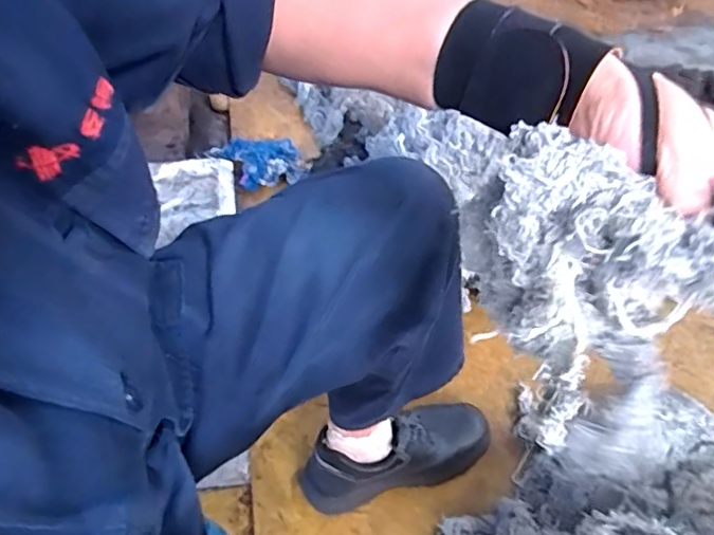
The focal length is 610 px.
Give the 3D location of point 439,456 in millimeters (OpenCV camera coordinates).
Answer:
(108, 248, 807)

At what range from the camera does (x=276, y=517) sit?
0.798 m

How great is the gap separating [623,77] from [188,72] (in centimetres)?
25.6

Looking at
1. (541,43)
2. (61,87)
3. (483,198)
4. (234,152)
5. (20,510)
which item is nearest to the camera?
(20,510)

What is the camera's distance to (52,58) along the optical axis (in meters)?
0.253

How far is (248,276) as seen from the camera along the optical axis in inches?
19.69

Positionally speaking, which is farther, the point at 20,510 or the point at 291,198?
the point at 291,198

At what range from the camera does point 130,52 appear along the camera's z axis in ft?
1.036

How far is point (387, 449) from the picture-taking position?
770 mm

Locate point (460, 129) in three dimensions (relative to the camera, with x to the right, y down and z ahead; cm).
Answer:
(17.6, -23.5, 104.6)

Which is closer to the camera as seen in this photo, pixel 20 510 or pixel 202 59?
pixel 20 510

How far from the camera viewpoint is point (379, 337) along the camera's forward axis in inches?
21.72

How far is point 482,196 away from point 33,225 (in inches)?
9.30

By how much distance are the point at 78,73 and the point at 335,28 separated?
147 mm

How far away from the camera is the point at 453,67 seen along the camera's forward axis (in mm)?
352

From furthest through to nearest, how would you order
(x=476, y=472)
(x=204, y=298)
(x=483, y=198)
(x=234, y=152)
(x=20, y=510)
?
1. (x=234, y=152)
2. (x=476, y=472)
3. (x=204, y=298)
4. (x=483, y=198)
5. (x=20, y=510)

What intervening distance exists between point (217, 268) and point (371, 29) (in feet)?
0.791

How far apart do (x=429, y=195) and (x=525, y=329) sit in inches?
8.94

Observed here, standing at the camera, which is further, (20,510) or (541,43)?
(541,43)

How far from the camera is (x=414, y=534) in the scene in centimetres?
79.2

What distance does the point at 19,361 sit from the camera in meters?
0.242

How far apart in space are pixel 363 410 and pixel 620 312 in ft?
1.462

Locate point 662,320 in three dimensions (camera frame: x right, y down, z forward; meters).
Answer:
(0.146, 0.025, 0.296)
